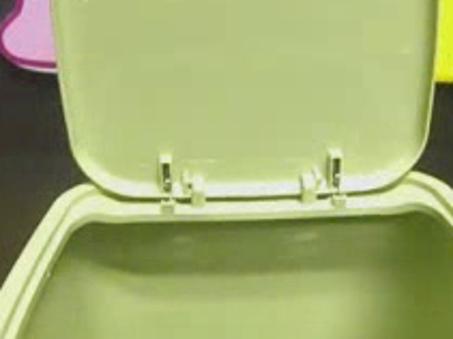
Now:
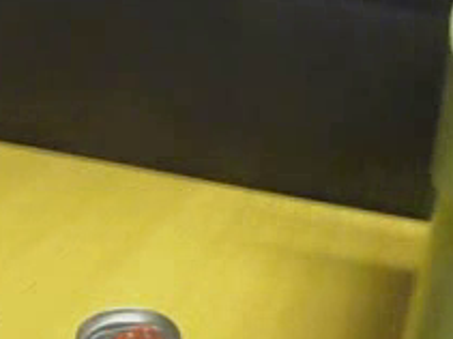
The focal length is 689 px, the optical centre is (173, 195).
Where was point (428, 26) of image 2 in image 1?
hidden
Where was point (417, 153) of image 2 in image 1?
hidden
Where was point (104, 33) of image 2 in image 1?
out of view
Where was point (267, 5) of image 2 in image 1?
out of view
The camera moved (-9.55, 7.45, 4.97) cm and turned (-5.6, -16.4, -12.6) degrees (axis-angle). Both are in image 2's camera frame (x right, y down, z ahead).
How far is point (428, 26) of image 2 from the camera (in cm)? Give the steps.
Match in image 1: hidden, so can't triangulate
Depth ≈ 53.7 cm
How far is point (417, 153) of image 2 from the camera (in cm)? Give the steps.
Match in image 1: hidden, so can't triangulate
Depth ≈ 62.6 cm
